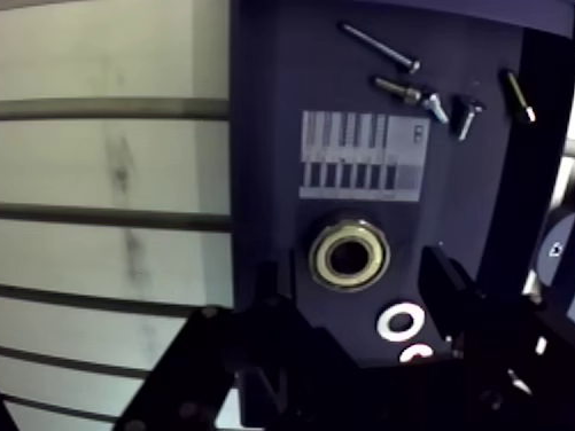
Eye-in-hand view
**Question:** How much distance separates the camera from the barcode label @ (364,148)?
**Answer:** 16.8 centimetres

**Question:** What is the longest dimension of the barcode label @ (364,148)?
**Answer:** 5.0 centimetres

